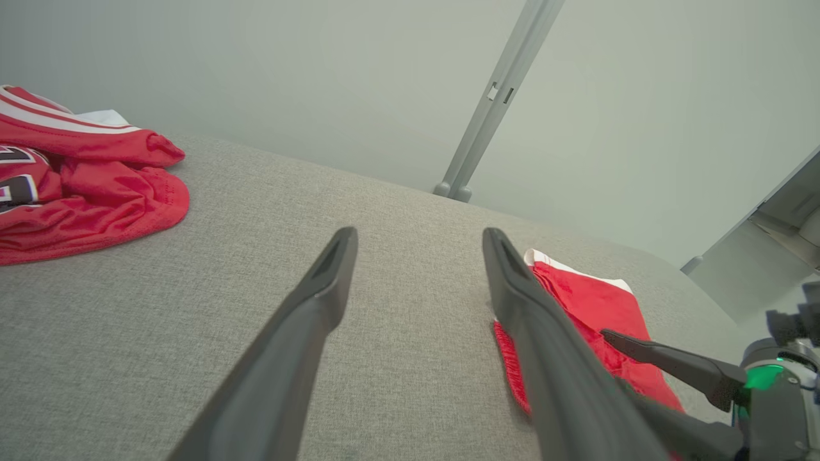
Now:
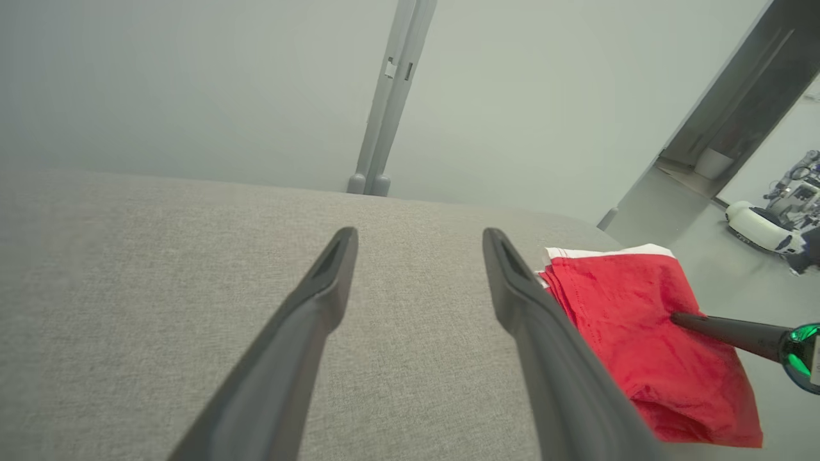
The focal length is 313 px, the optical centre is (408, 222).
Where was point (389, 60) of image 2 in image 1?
[493, 84]
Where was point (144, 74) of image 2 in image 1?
[292, 77]
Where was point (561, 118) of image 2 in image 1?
[654, 155]
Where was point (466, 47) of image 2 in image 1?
[567, 78]
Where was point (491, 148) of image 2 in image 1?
[575, 176]
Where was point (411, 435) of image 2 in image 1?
[505, 390]
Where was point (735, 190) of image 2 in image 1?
out of view
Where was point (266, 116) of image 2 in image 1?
[378, 122]
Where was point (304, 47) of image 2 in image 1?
[422, 67]
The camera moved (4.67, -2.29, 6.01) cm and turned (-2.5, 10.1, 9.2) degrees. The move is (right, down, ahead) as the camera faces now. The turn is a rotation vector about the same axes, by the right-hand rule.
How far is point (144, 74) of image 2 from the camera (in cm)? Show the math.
Same point in image 1: (292, 77)
Lens distortion: too large to triangulate
Estimated depth ≈ 46.3 cm
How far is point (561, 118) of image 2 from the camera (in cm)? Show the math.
Same point in image 1: (654, 155)
Lens distortion: small
With the camera's turn undone = (654, 155) rotated by (2.5, -10.1, -9.2) degrees = (564, 118)
Disparity in x = 564 − 561 = 3 px, too small to triangulate
Estimated depth ≈ 79.7 cm
